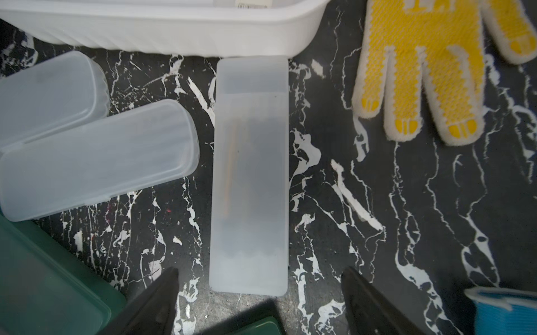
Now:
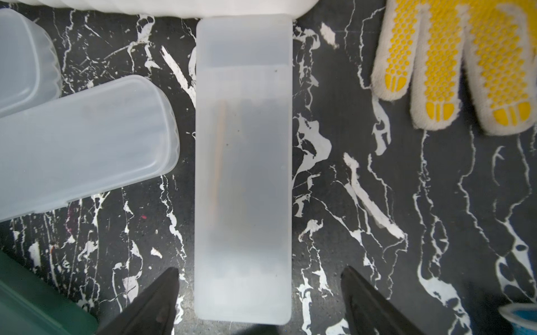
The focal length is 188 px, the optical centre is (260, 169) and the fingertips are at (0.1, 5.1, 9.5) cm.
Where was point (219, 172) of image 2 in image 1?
[231, 172]
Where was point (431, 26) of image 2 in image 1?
[396, 62]
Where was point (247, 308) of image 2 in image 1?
[251, 282]
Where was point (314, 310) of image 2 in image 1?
[308, 291]
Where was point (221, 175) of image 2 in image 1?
[233, 175]
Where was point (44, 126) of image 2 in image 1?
[96, 138]
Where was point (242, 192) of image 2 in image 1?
[249, 189]
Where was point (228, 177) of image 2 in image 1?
[238, 176]
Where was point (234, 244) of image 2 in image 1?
[242, 231]
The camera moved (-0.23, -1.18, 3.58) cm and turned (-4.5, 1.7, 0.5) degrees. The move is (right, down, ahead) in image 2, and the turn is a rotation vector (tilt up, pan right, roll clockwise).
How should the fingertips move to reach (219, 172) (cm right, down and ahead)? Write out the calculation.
Match in image 1: (231, 172)
Lens distortion: small, but non-square pixels can throw off triangulation
Estimated depth ≈ 13.0 cm
Right of the camera = (x - centre x) × depth / focal length = (219 - 260) × 13.0 / 188 = -2.8 cm
Down from the camera = (y - centre y) × depth / focal length = (172 - 169) × 13.0 / 188 = 0.2 cm
Offset = (right, down, depth) - fingertips = (-2.8, 0.2, 13.0) - (0.1, 5.1, 9.5) = (-2.9, -4.9, 3.5) cm
Is that point where the fingertips would close? no
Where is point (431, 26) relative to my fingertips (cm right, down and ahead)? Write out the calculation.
Match in image 1: (396, 62)
Lens distortion: small
With the camera's turn undone = (396, 62) rotated by (4.5, -1.7, -0.5) degrees = (393, 43)
Shift in x = 393 - 431 = -38 px
Pixels from centre = 393 - 260 = 133 px
Depth = (focal length × move right - pixels from centre × move ahead) / shift = (188 × (-0.23) - 133 × 3.58) / (-38) = (-43.24 - 476.14) / (-38) = -519.38 / (-38) = 13.7 cm
Right of the camera ≈ 12.5 cm
Down from the camera ≈ -9.7 cm
Offset = (right, down, depth) - fingertips = (12.5, -9.7, 13.7) - (0.1, 5.1, 9.5) = (12.4, -14.8, 4.2) cm
Is that point where the fingertips would close? no
